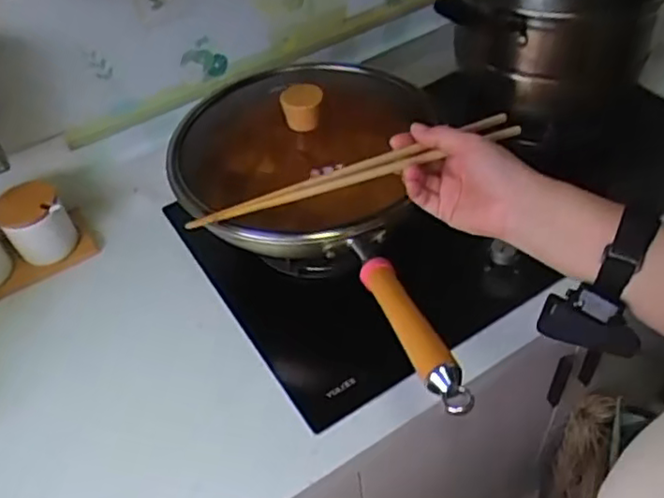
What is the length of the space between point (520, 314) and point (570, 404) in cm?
43.9

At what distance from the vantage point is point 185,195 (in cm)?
73.4

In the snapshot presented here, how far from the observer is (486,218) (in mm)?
530

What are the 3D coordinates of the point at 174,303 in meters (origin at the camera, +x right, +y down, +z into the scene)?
(-0.210, 0.073, 0.854)

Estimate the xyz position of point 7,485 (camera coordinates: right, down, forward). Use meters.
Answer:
(-0.365, 0.266, 0.722)

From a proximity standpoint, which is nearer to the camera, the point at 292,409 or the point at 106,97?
the point at 292,409

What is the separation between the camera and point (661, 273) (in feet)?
1.51

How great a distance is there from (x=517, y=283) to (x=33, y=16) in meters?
0.69

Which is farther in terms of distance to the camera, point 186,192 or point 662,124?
point 662,124

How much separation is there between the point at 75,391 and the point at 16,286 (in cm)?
18.7

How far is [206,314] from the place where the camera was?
833 millimetres

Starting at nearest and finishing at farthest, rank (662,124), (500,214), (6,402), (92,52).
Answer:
(500,214) → (6,402) → (92,52) → (662,124)

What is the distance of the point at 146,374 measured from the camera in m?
0.80

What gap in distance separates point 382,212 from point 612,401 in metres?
0.68

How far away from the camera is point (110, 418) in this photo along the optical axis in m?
0.77

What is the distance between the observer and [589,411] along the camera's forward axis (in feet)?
3.66

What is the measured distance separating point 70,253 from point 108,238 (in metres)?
0.05

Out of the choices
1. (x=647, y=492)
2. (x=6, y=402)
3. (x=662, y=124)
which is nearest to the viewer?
(x=647, y=492)

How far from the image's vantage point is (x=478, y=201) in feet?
1.73

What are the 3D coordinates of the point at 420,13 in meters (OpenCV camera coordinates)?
(0.166, -0.443, 1.200)

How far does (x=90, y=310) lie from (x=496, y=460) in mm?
713

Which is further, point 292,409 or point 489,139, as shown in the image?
point 292,409

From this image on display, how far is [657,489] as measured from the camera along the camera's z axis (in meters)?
0.25
